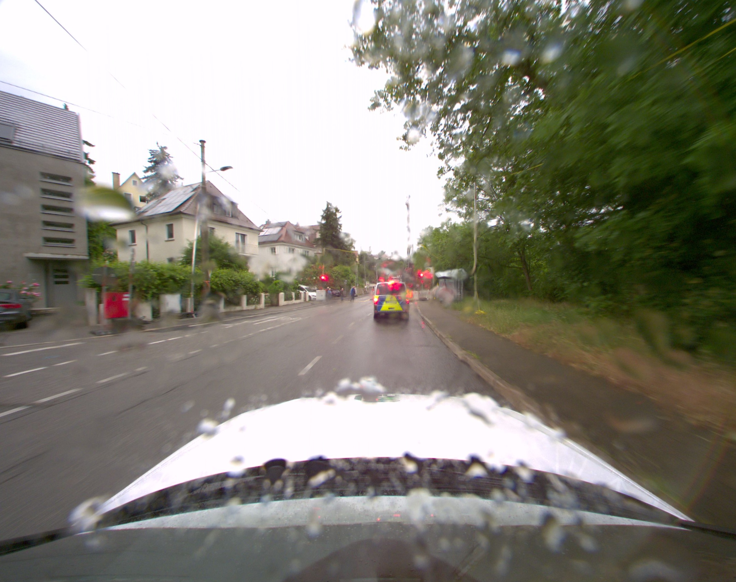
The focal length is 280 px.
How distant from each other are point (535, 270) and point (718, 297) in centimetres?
637

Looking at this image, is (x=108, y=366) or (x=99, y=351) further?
(x=99, y=351)

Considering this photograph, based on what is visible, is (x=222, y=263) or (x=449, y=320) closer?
(x=449, y=320)

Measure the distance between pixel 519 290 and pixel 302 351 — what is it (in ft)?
60.5

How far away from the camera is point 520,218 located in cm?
622

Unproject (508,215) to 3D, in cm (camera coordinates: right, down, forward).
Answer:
(333, -179, 678)

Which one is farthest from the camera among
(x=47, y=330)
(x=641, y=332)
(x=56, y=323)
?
(x=56, y=323)

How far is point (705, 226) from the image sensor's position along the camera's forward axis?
3853 mm

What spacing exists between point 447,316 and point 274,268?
1376 inches

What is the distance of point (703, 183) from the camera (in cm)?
268

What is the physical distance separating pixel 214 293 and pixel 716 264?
19210 millimetres

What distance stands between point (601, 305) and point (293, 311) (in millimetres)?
15884

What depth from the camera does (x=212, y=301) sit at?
54.0 ft

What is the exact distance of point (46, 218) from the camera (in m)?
14.3

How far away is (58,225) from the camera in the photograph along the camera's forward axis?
48.4 feet

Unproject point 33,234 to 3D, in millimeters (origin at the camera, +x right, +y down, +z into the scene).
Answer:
(-17196, -2720, 13953)

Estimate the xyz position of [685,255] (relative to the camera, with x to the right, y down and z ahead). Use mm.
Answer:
(5026, -533, 4431)

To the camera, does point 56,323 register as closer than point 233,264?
Yes

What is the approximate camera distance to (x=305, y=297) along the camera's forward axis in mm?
34227

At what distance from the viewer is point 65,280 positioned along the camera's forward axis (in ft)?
49.0

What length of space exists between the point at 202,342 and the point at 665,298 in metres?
10.4

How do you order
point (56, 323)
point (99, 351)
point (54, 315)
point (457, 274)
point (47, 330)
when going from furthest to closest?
point (457, 274) > point (54, 315) > point (56, 323) > point (47, 330) > point (99, 351)

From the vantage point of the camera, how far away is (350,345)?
7377mm
